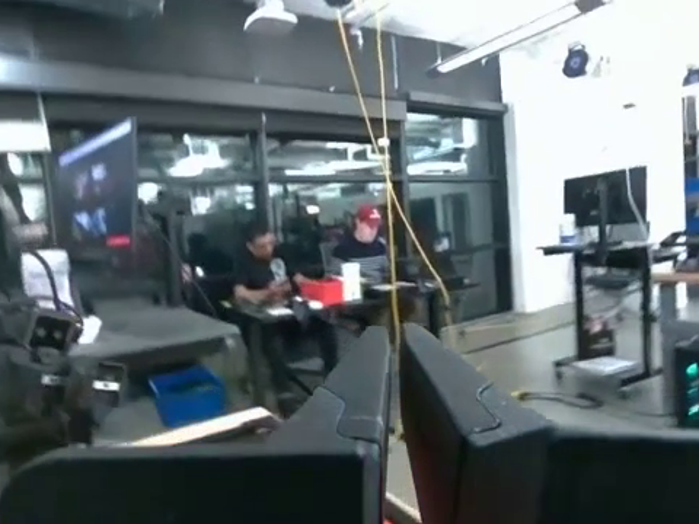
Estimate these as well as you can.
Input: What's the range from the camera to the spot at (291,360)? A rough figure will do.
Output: The camera is separated from the spot at (291,360) by 3.5 meters.
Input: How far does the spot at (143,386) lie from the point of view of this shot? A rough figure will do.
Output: In camera coordinates, the spot at (143,386) has a depth of 3.4 meters.
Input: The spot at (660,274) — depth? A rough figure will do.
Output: The spot at (660,274) appears at a camera distance of 2.7 meters.
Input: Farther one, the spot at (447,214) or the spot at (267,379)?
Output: Of the pair the spot at (447,214) and the spot at (267,379), the one farther out is the spot at (447,214).
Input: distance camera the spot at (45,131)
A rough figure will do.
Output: The picture puts the spot at (45,131) at a depth of 3.0 meters.
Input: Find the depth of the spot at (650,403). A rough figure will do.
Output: The depth of the spot at (650,403) is 3.0 meters.
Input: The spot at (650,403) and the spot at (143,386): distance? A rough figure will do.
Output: The distance separating the spot at (650,403) and the spot at (143,386) is roughly 3.4 meters.
